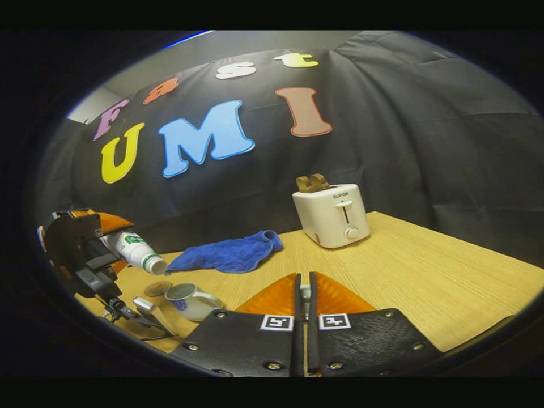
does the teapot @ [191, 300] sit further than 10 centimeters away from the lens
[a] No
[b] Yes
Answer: b
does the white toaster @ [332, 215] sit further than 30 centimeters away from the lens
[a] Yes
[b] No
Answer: a
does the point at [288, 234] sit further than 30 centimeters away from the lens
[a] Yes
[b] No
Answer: a
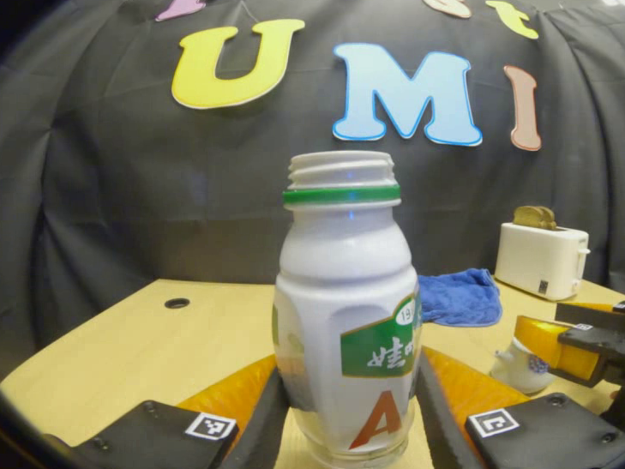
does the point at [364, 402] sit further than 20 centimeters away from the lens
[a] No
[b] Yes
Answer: a
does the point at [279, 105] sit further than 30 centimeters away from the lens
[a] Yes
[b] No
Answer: a
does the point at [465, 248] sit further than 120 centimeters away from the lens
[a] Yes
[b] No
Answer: b
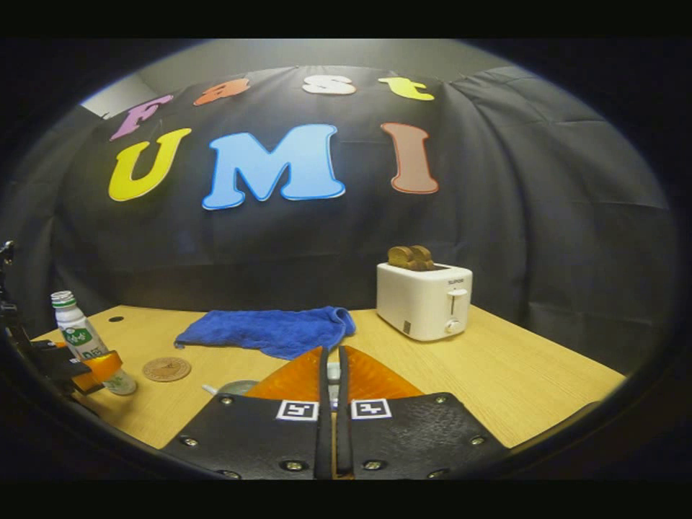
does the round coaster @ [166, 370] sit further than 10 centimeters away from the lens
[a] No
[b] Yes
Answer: b
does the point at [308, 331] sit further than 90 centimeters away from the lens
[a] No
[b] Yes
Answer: a
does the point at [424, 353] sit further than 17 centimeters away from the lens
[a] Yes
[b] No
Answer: a
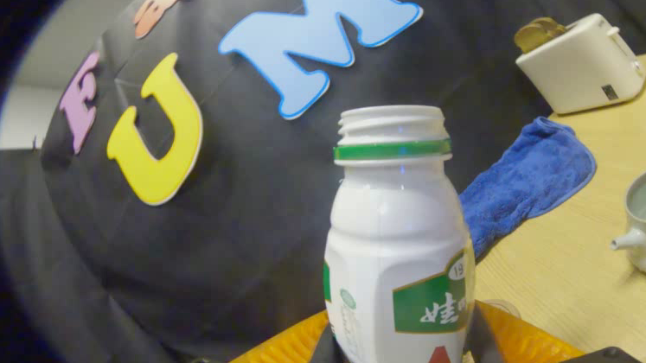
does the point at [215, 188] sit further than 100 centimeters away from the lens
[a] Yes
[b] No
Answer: b
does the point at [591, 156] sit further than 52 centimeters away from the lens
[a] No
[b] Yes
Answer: a
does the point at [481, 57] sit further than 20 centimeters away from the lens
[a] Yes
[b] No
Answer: a
